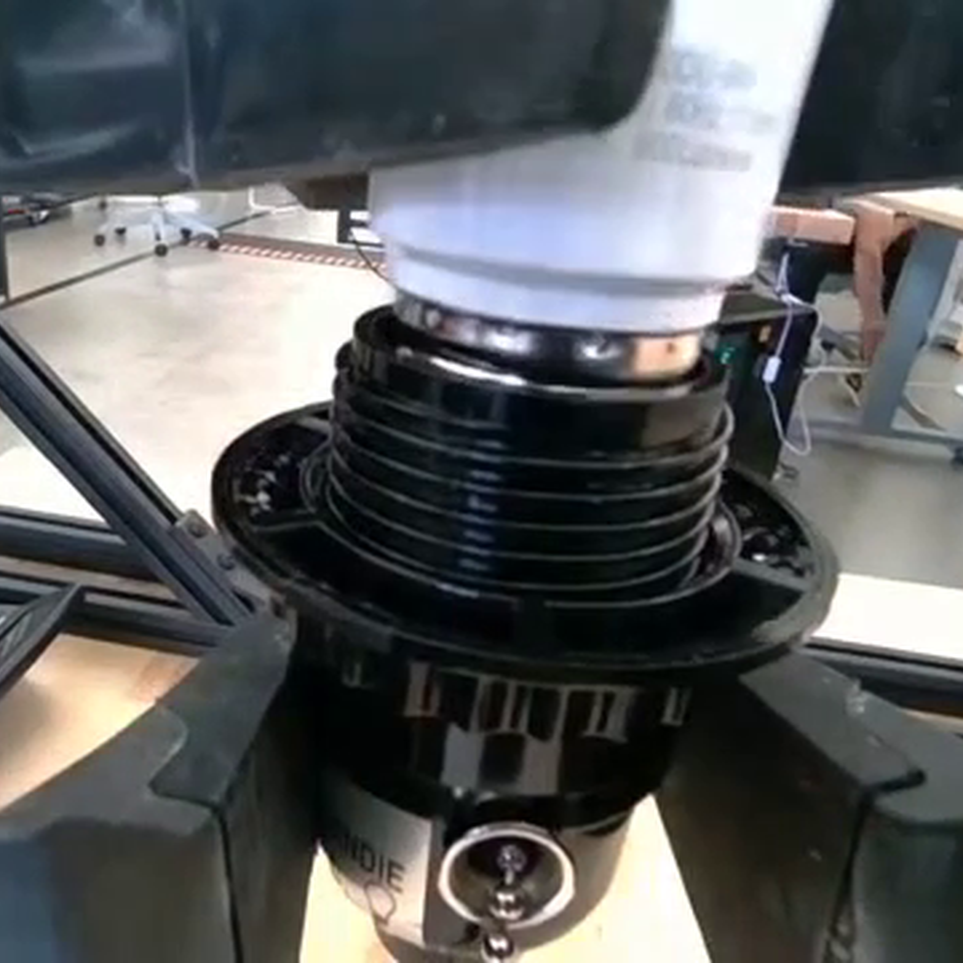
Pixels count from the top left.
Across and up/down, how far is the black threaded socket at pixel x=528, y=522 from where the TCP is pointing? Answer in millimetres. Use a full sentence.
Answer:
You point straight at the black threaded socket at pixel x=528, y=522 after moving 1 millimeter to the right and 26 millimeters up.
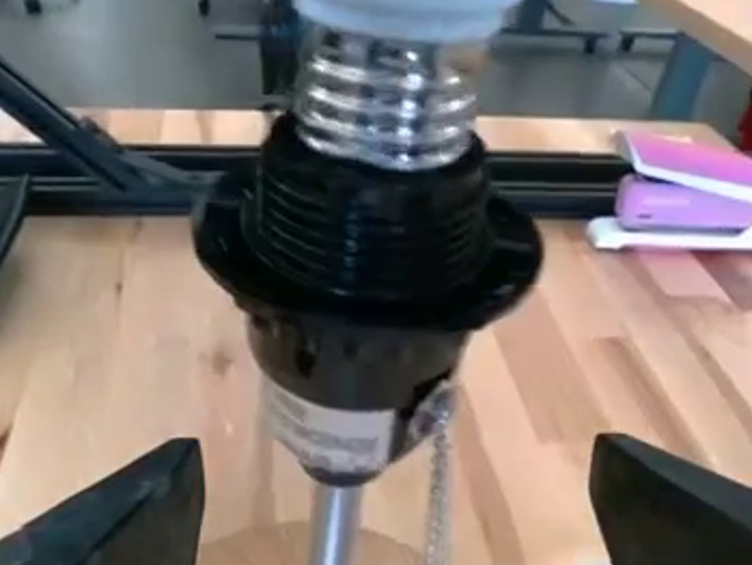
Across and up/down, how far is the black socket at pixel x=365, y=262 from where the TCP is pointing? Answer in millimetres. Use a full sentence.
Answer:
You point straight at the black socket at pixel x=365, y=262 after moving 6 millimeters to the left and 31 millimeters up.
